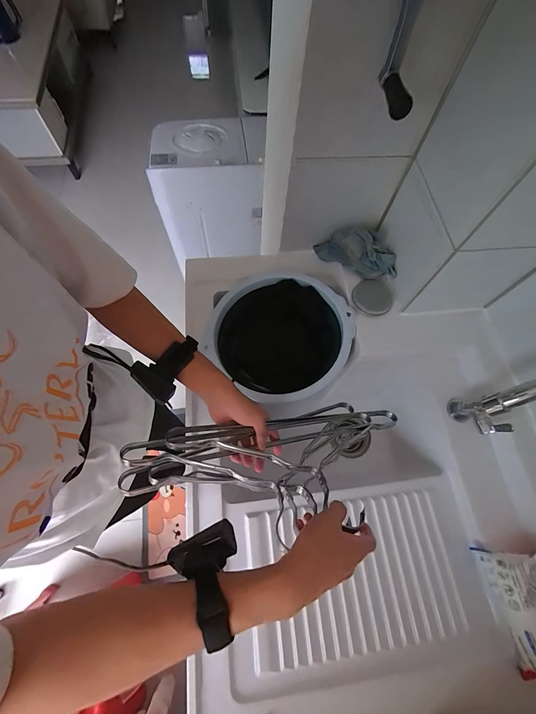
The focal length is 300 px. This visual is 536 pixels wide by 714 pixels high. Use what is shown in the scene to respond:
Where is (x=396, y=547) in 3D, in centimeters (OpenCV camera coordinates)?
(22.0, 32.6, 51.3)

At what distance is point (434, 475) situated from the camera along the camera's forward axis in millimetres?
571

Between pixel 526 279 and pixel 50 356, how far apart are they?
0.696m

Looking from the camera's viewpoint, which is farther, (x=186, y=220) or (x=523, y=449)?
(x=186, y=220)

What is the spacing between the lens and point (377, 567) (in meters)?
0.504

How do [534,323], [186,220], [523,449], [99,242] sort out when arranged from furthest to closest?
[186,220], [523,449], [534,323], [99,242]

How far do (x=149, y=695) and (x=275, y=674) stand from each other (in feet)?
3.239

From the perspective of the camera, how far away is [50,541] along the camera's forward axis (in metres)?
0.433

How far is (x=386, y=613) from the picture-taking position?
475mm

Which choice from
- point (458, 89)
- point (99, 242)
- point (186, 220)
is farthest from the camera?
point (186, 220)

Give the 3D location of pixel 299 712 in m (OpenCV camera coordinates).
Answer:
(0.043, 0.496, 0.417)

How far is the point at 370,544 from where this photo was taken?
1.183 feet

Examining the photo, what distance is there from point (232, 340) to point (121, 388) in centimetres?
24.5

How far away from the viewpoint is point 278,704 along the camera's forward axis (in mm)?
422

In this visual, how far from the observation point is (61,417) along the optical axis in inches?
11.49

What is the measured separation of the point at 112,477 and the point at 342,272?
1.923 feet

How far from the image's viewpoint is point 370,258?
599 millimetres

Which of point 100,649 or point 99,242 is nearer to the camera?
point 100,649

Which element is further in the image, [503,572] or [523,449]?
[523,449]

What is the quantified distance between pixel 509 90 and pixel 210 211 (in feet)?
2.523

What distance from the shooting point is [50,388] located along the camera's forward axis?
292 millimetres

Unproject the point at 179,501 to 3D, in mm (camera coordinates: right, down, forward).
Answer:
(-383, 621, 1291)

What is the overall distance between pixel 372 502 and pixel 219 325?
46.3 centimetres
